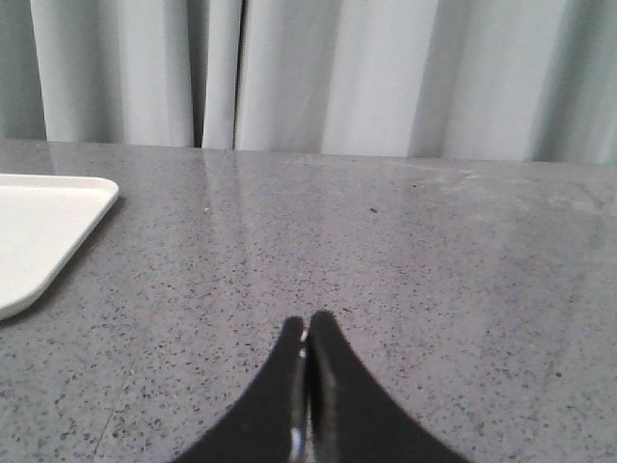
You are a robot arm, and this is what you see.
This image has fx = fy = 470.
From the viewpoint of this photo, pixel (247, 127) is 0.618 m away.
Comparing how far pixel (393, 48) and pixel (522, 320) are from the camera, the farther is pixel (393, 48).
Of pixel (20, 93) and pixel (567, 385), the more remote from the camera is pixel (20, 93).
